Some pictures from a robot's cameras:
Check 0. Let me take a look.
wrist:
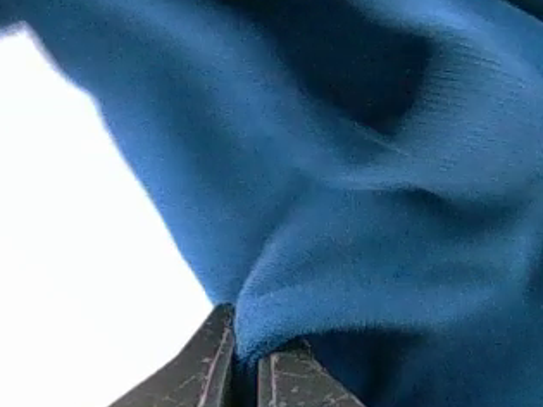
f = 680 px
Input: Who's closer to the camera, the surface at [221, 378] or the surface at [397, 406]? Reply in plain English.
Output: That's the surface at [221, 378].
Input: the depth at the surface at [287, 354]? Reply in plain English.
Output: I'd estimate 10.9 cm.
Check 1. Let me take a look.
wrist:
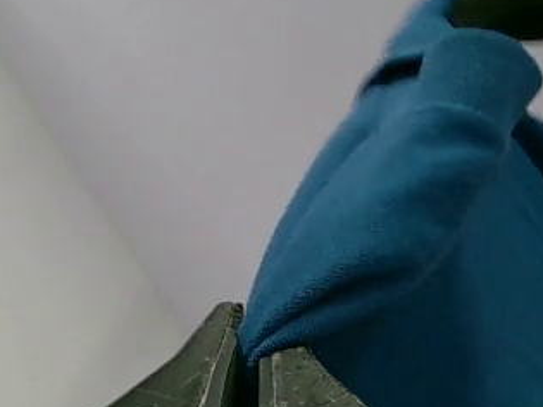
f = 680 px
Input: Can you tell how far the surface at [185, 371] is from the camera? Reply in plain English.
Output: 10.1 cm.
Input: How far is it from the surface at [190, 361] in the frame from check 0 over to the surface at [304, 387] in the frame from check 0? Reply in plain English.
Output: Estimated: 2.1 cm.
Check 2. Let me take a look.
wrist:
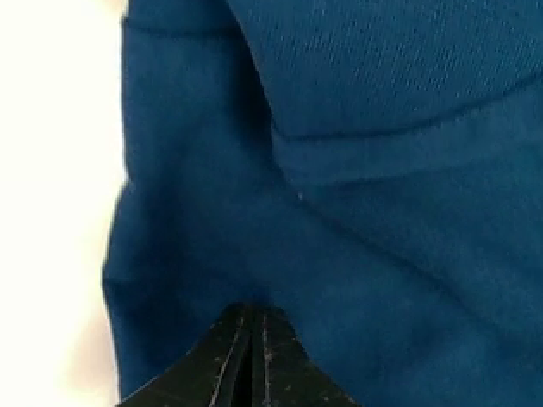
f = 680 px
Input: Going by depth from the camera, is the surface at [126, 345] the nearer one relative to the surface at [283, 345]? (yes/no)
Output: No
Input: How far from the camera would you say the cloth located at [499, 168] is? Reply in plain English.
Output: Looks like 13.1 cm.
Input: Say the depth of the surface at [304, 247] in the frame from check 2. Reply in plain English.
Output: Roughly 14.4 cm.
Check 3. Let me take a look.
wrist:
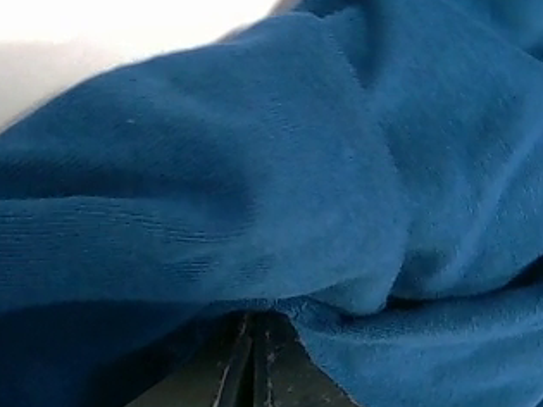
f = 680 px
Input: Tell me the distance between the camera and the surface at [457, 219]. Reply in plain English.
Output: Somewhere near 14.3 cm.
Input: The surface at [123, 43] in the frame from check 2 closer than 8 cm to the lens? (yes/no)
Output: No
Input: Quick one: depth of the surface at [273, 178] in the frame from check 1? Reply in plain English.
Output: The surface at [273, 178] in the frame from check 1 sits about 95.9 cm away.
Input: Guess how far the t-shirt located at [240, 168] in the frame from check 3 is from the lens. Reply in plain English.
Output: I'd say 11.2 cm.
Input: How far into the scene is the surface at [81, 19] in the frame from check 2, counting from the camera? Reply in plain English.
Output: The surface at [81, 19] in the frame from check 2 sits about 14.3 cm away.
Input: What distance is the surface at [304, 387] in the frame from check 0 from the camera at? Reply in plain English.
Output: It's roughly 9.3 cm from the lens.
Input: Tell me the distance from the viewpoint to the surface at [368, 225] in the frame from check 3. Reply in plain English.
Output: I'd estimate 12.8 cm.
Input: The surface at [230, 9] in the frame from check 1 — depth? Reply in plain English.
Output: It's 86.6 cm away.
